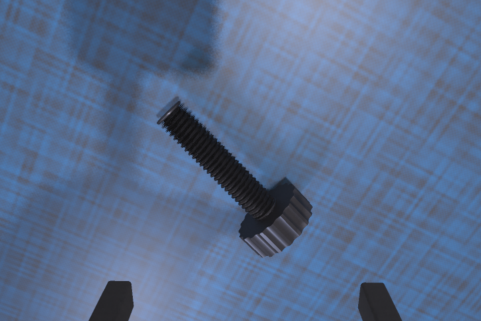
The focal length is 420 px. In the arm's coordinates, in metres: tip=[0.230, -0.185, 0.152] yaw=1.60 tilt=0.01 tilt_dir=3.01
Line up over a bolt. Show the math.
Bolt: pixel (265, 208)
Spot straight below the gripper: (246, 184)
Error right in the image ≈ 0.010 m
Error up in the image ≈ -0.012 m
Image right, in the arm's axes = (cos(yaw), sin(yaw)) = (cos(1.60), sin(1.60)) = (-0.029, 1.000)
Image up, in the arm's axes = (-sin(yaw), cos(yaw)) = (-1.000, -0.029)
Move = error right * image right + error up * image up = 0.010 * (-0.029, 1.000) + (-0.012) * (-1.000, -0.029) = (0.012, 0.010) m
Goal = tip + move = (0.230, -0.185) + (0.012, 0.010) = (0.242, -0.175) m
Length of the move = sqrt(0.012^2 + 0.010^2) = 0.016 m
Lined up to begin with (within 0.02 m)? 0.016 < 0.02, so yes
